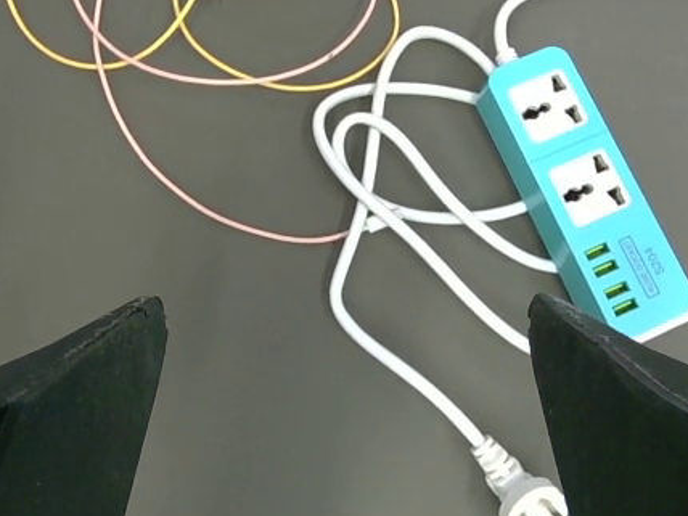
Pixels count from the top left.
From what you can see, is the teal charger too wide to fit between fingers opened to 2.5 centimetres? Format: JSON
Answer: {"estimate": true}
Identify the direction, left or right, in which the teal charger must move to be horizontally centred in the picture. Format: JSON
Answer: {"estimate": "left"}
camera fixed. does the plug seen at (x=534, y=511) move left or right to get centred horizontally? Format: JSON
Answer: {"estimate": "left"}
